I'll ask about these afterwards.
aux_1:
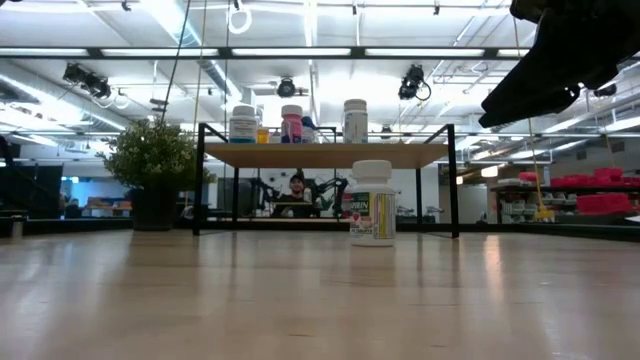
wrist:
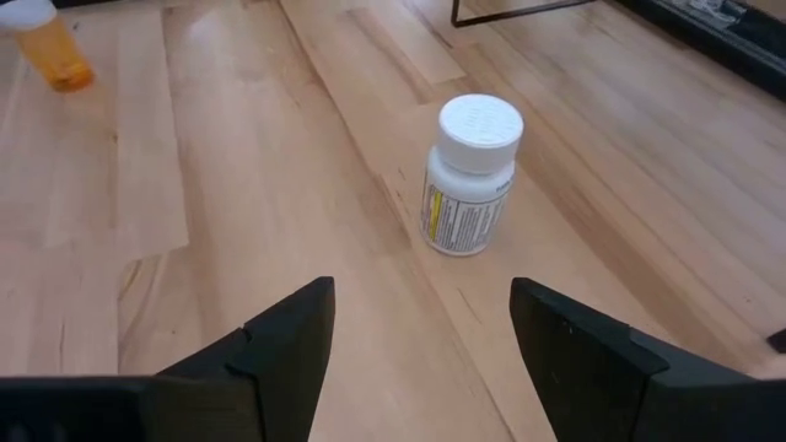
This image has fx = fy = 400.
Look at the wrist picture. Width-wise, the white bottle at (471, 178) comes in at 1.9 in.
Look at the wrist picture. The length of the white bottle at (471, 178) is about 3.9 in.
